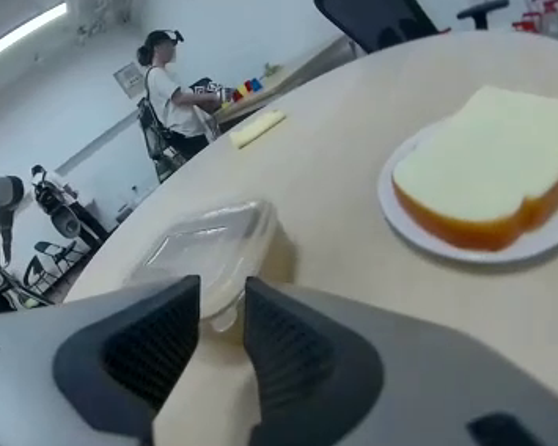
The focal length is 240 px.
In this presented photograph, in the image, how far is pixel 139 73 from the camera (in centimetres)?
304.6

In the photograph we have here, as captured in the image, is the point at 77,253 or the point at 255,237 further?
the point at 77,253

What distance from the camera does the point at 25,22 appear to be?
94.4 cm

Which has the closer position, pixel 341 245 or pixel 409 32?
pixel 341 245

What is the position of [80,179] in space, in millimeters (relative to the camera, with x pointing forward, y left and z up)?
(2923, 3133, 553)

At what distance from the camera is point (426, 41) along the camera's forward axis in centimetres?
40.7

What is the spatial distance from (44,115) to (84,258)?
96.32 inches

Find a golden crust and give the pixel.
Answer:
(492, 167)

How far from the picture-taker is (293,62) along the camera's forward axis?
164.8cm

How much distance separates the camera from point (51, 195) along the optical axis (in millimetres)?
1989

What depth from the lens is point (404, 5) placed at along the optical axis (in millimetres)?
756

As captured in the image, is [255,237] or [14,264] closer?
[255,237]

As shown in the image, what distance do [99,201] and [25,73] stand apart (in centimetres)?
252.8

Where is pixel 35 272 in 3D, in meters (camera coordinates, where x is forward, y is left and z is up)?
(2.518, 3.577, -1.019)

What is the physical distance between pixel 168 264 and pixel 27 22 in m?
3.167

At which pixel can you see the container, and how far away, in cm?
(212, 239), 20.8 cm

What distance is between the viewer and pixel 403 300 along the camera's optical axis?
0.141 meters

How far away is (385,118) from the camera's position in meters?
0.290

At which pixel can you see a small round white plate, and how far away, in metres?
(400,214), 0.163 metres

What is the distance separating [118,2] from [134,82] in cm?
141.7
